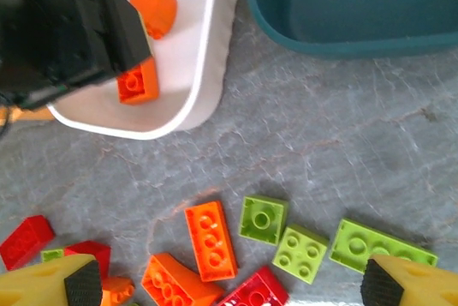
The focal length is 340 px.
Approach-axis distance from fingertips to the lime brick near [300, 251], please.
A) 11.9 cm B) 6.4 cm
A
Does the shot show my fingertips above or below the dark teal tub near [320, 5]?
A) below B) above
A
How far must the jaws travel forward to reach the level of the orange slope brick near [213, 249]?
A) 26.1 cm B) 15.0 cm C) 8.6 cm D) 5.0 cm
B
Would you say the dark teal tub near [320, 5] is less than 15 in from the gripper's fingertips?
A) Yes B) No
A
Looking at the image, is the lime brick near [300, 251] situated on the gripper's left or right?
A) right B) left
A
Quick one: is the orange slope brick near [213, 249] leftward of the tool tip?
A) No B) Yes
B
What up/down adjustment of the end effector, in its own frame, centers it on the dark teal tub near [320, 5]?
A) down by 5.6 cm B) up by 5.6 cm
B
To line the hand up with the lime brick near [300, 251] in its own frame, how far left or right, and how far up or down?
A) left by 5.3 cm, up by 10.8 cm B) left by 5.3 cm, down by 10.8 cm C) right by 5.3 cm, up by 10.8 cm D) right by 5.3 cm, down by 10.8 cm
D
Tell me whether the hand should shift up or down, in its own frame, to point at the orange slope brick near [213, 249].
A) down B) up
A
